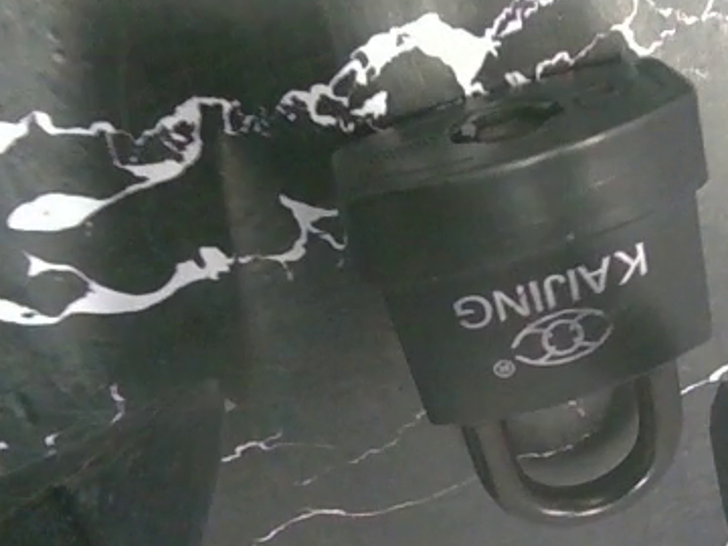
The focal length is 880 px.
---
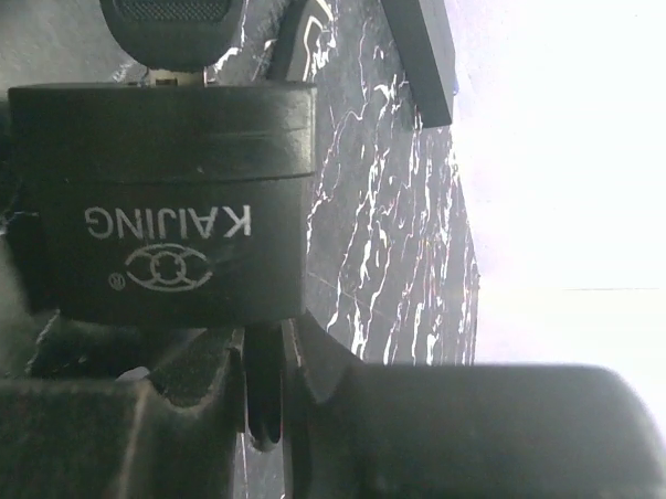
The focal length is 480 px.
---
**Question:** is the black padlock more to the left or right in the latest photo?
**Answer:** Left.

